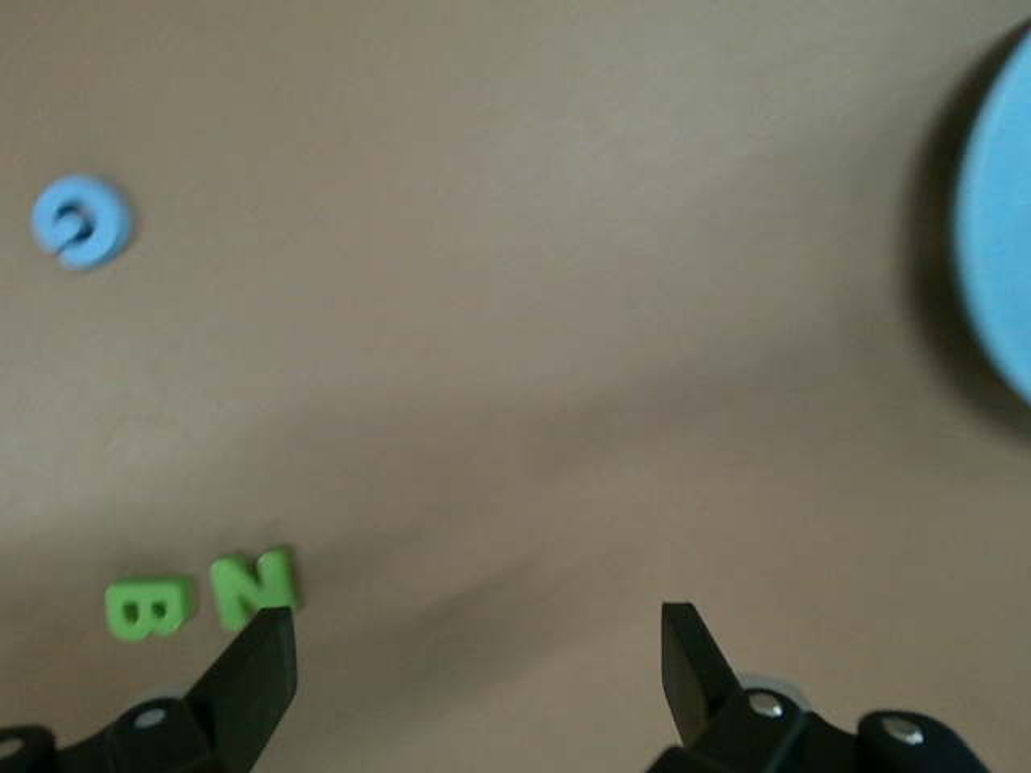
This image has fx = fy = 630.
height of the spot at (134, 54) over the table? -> Its height is 0.000m.
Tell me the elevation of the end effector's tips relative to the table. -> The tips are 0.104m up.
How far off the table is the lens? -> The camera is at 0.259m.
